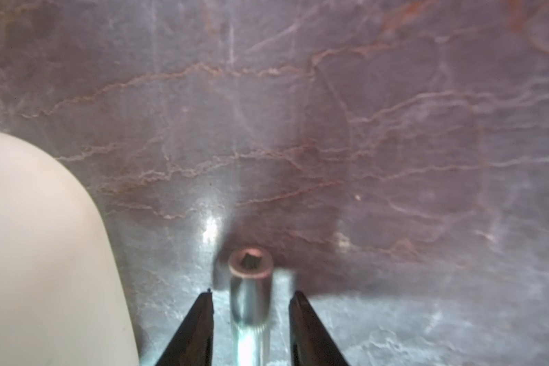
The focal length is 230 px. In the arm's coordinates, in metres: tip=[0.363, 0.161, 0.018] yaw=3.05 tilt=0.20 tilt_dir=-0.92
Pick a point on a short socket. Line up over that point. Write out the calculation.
Short socket: pixel (250, 260)
Going straight down, the gripper lands at: (249, 308)
Error right in the image: about 0.001 m
Error up in the image: about 0.023 m
Image right, in the arm's axes = (cos(yaw), sin(yaw)) = (cos(3.05), sin(3.05)) = (-0.996, 0.091)
Image up, in the arm's axes = (-sin(yaw), cos(yaw)) = (-0.091, -0.996)
Move = error right * image right + error up * image up = 0.001 * (-0.996, 0.091) + 0.023 * (-0.091, -0.996) = (-0.003, -0.023) m
Goal = tip + move = (0.363, 0.161) + (-0.003, -0.023) = (0.360, 0.138) m
Length of the move = sqrt((-0.003)^2 + (-0.023)^2) = 0.023 m
Lined up to begin with (within 0.02 m)? 0.023 >= 0.02, so no
